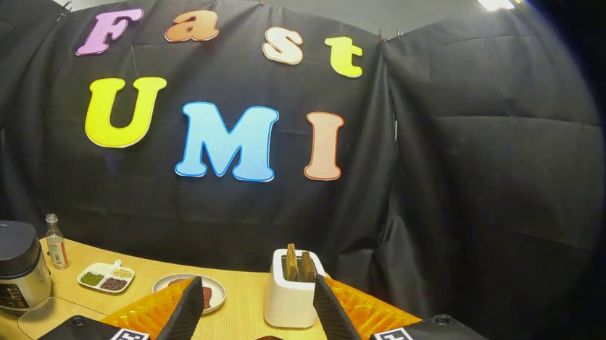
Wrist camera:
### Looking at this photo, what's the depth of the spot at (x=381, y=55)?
Roughly 43.5 inches.

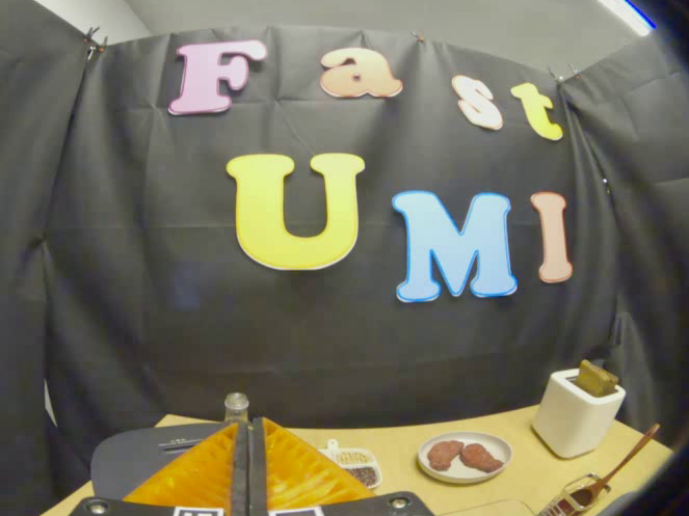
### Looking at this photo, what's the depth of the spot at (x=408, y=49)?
Roughly 36.4 inches.

